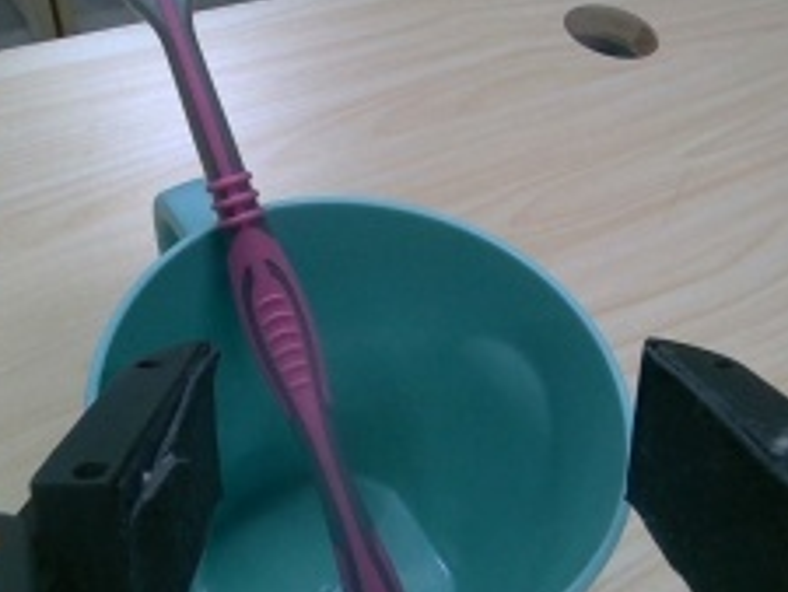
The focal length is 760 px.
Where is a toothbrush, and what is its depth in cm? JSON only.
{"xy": [288, 299], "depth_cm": 14.1}
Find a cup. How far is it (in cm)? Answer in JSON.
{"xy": [488, 348], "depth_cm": 15.8}
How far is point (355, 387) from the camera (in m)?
0.18
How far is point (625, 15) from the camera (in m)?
0.40
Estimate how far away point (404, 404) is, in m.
0.18
